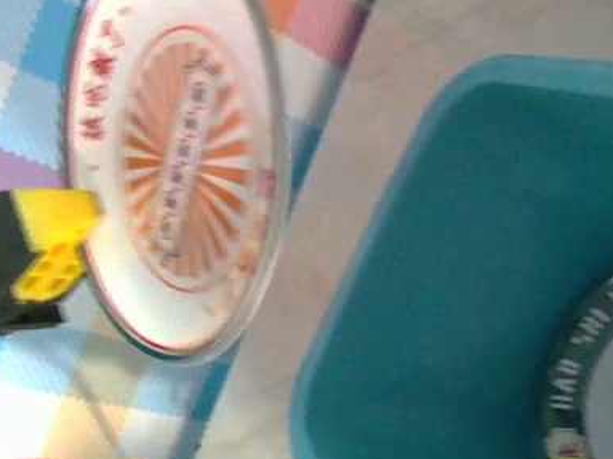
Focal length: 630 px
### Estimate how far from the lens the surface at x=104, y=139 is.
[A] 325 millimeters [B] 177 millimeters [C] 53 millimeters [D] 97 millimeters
A

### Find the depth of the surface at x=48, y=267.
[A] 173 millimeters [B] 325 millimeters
B

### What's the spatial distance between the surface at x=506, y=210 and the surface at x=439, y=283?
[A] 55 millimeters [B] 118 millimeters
A

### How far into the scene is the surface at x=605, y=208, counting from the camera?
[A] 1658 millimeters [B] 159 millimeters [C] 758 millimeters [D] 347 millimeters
D

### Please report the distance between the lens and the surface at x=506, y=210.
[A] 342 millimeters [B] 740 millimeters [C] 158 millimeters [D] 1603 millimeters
A

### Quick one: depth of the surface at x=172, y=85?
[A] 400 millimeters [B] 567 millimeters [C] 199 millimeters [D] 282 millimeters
D

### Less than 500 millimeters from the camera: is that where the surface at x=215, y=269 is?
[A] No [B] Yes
B

